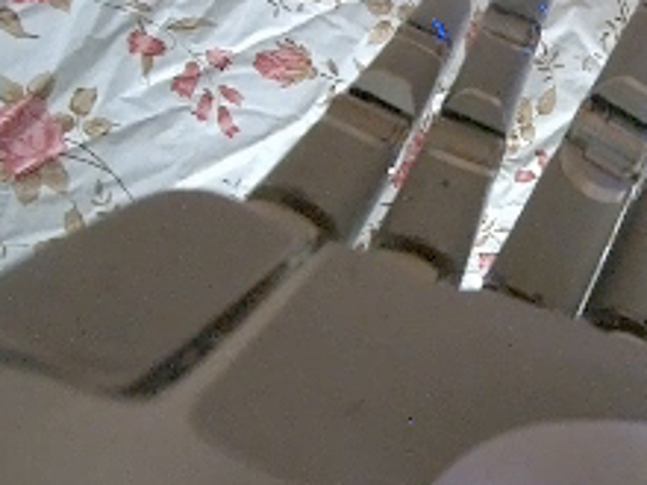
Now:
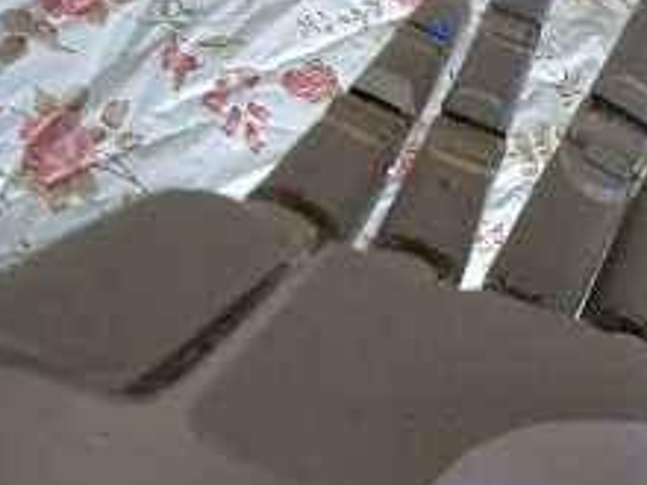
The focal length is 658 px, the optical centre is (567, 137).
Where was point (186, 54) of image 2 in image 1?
[154, 37]
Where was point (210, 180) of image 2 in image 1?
[183, 167]
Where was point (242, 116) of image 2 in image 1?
[214, 99]
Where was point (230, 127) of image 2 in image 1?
[202, 111]
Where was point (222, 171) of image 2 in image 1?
[195, 157]
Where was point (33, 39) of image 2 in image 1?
out of view
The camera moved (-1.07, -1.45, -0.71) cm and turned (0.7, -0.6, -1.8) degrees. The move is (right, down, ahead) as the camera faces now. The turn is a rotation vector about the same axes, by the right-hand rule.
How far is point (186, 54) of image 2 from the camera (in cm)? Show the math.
Same point in image 1: (154, 37)
Lens distortion: small, but non-square pixels can throw off triangulation
Estimated depth ≈ 51.7 cm
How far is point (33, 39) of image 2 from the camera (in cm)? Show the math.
Same point in image 1: out of view, so can't triangulate
Estimated depth ≈ 48.9 cm
